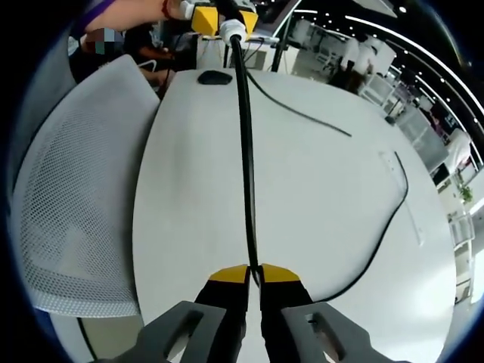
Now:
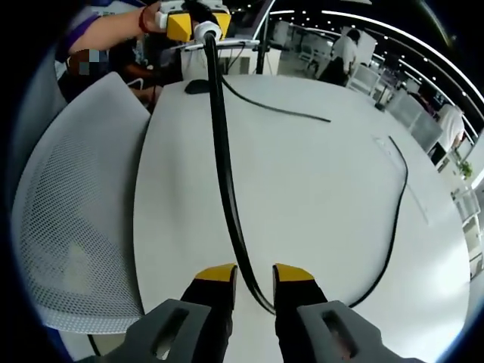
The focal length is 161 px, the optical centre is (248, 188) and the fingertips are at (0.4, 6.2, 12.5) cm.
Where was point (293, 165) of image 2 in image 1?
[298, 171]
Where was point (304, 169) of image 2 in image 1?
[308, 176]
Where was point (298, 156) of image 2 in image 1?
[304, 161]
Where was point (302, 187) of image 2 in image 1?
[303, 194]
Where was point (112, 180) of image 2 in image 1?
[116, 165]
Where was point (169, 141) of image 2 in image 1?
[178, 130]
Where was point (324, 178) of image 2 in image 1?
[326, 187]
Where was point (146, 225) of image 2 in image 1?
[146, 214]
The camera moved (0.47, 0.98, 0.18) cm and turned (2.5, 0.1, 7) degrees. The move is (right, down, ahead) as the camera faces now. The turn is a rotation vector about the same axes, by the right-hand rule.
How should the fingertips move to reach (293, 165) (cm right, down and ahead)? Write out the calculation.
In image 1: (298, 171)
Lens distortion: small
Without the rotation = (298, 171) rotated by (-2.5, -0.1, -7) degrees = (295, 172)
Disparity in y = 172 - 165 = 7 px, too small to triangulate
Depth by eye ~ 24.8 cm
Right of the camera ~ 7.2 cm
Down from the camera ~ -3.5 cm
From the fingertips = (right, down, depth) - fingertips = (7.2, -3.5, 24.8) - (0.4, 6.2, 12.5) = (6.8, -9.7, 12.3) cm
Between the fingers? no
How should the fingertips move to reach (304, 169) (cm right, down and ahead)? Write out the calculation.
In image 1: (308, 176)
Lens distortion: small
Without the rotation = (308, 176) rotated by (-2.5, -0.1, -7) degrees = (306, 176)
Disparity in y = 176 - 169 = 7 px, too small to triangulate
Depth by eye ~ 24.5 cm
Right of the camera ~ 8.9 cm
Down from the camera ~ -2.9 cm
From the fingertips = (right, down, depth) - fingertips = (8.9, -2.9, 24.5) - (0.4, 6.2, 12.5) = (8.5, -9.1, 12.0) cm
Between the fingers? no
